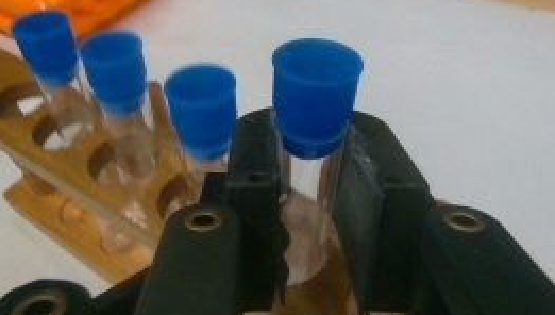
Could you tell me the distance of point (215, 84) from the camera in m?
0.098

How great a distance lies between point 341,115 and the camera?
0.074 m

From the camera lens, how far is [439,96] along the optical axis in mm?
277

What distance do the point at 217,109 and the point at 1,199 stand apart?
0.213 m

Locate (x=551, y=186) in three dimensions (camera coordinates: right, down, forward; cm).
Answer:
(13.3, 1.4, 23.0)

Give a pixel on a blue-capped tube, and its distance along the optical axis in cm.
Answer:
[315, 135], 7.4 cm

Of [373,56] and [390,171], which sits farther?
[373,56]

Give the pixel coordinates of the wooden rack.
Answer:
(13, 111)

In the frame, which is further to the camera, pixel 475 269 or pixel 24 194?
pixel 24 194

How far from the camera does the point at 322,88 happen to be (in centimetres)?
6.7

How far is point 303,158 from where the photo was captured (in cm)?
7.8

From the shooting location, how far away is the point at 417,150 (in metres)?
0.250

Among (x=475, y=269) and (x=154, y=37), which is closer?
(x=475, y=269)

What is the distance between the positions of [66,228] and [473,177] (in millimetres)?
199

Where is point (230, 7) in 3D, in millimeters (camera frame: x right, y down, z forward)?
(-38, -121, 365)

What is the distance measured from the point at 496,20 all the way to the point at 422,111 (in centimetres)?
11.3

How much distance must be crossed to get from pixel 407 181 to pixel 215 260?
3.3 centimetres

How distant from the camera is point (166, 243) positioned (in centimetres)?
6.7

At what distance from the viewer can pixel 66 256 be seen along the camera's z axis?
222 mm
